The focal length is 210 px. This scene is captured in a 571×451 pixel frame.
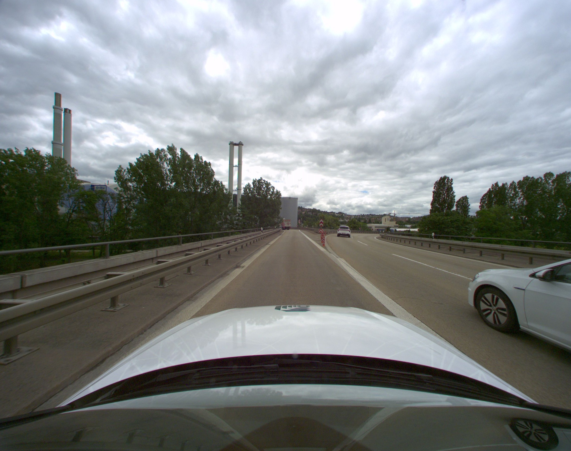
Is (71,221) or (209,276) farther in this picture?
(71,221)

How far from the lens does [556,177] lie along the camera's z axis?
206ft

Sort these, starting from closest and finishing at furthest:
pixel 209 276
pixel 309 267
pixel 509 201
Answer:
pixel 209 276 < pixel 309 267 < pixel 509 201

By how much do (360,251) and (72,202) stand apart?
5987 cm

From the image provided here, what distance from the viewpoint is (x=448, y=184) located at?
56218 millimetres

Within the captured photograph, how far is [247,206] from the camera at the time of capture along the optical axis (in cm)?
4554

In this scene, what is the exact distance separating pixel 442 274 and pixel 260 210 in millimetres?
39112

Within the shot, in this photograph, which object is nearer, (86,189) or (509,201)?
(86,189)

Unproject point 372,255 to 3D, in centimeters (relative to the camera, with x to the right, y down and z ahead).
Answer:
(431, 160, 1112)

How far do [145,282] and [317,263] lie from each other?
5882 millimetres

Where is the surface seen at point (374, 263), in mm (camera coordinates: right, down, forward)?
(3407, 1570, 8592)

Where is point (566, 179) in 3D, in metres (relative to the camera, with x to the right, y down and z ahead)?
(78.49, -12.63, 60.50)

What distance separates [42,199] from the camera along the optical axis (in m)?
39.8

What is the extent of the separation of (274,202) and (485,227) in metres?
53.2

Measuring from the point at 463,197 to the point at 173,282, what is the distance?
7971 cm

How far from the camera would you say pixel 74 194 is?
4192cm

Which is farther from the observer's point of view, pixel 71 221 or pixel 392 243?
pixel 71 221

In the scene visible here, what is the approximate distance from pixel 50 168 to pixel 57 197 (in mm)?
6946

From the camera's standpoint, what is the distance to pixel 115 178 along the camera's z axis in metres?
42.6

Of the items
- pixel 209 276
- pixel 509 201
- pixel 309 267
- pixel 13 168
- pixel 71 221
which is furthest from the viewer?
pixel 509 201

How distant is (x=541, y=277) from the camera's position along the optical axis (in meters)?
2.78

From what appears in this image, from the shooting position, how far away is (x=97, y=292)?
294cm

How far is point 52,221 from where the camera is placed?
138ft
